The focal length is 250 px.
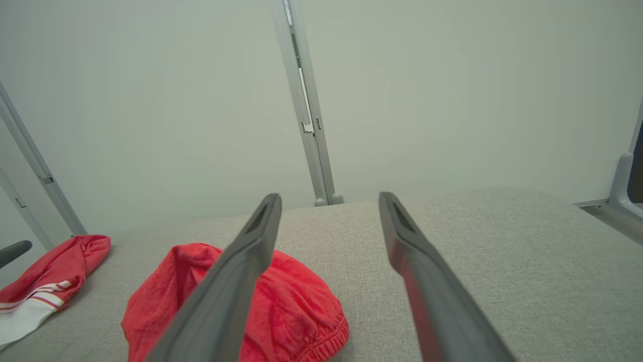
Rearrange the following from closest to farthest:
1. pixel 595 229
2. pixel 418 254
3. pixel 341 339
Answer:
pixel 418 254 < pixel 341 339 < pixel 595 229

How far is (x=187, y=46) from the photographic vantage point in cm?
66.2

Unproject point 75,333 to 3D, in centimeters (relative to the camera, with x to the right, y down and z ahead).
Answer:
(-31.2, 19.5, 29.4)

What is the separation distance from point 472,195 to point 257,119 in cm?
57.4

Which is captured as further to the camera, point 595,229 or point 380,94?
point 380,94

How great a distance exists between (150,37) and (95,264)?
0.591 metres

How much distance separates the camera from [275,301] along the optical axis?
0.657 ft

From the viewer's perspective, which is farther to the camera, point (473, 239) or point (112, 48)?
point (112, 48)

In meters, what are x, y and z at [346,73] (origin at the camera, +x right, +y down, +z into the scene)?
(0.067, -0.288, 0.669)

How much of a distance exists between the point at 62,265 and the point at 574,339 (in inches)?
26.61

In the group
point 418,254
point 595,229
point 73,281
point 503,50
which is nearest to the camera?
point 418,254

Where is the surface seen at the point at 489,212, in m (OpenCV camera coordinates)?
(0.250, 0.049, 0.366)

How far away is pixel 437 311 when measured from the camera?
0.061m

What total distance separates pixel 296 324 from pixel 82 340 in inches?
11.66

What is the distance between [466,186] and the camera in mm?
752

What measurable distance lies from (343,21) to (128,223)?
97.5 centimetres

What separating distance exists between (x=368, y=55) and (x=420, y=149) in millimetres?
299

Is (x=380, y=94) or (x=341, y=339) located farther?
(x=380, y=94)

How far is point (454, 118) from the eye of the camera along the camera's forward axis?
68.7 centimetres

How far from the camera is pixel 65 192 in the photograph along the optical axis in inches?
33.45

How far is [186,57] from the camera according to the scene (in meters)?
0.671

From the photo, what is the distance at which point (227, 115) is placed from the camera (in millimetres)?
722

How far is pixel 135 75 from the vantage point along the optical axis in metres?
0.695
